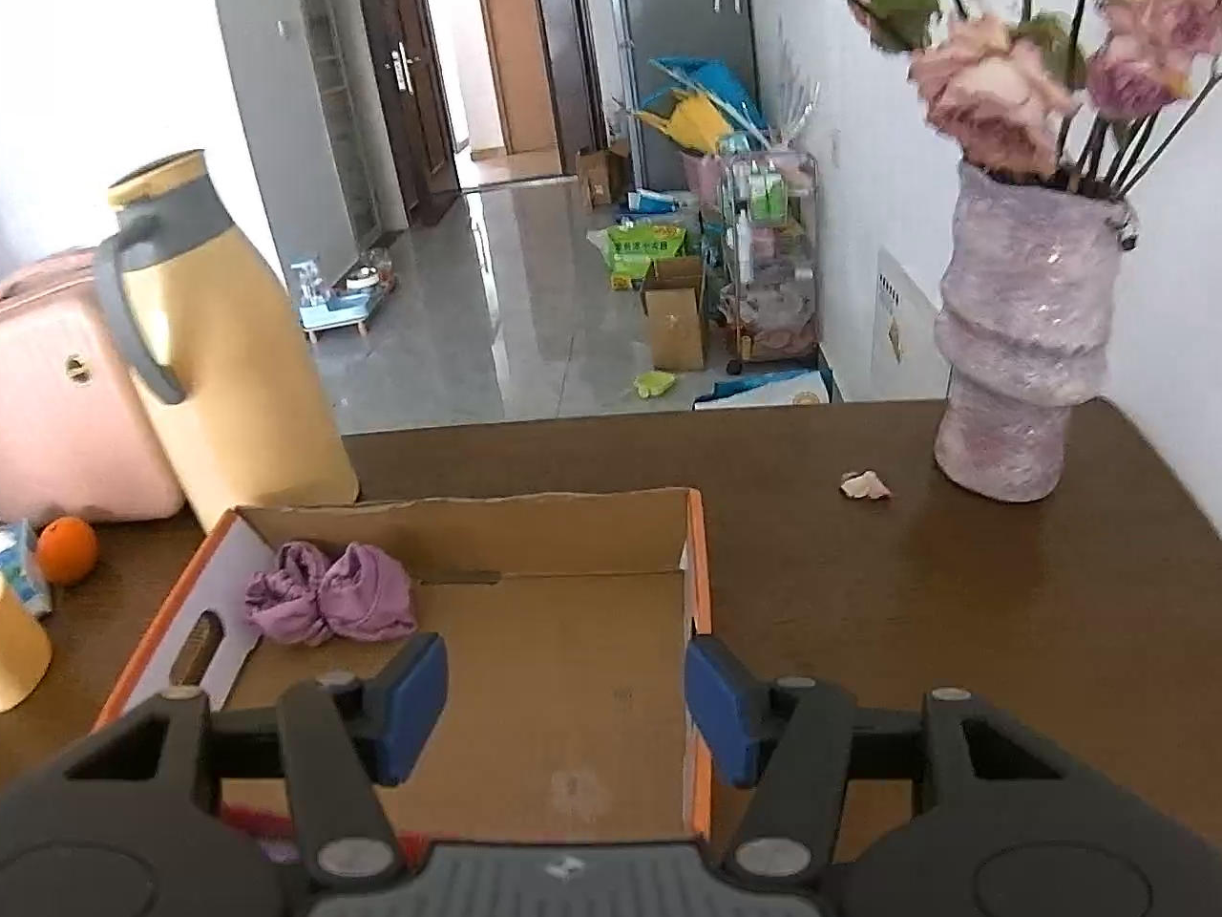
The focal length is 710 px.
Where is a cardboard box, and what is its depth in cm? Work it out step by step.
Pixel: (674, 285)
Endpoints: (646, 316), (703, 313)
Size in the image = √((703 − 646)² + (316 − 313)²) = 57 px
True size ≈ 17.0 cm
Distance = focal length × true size / size in the image = 710 × 17.0 / 57 = 211.8 cm
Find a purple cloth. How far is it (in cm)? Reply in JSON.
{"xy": [314, 600], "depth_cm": 42.9}
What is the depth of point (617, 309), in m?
2.683
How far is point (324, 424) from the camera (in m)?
0.522
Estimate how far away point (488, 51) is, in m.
4.112
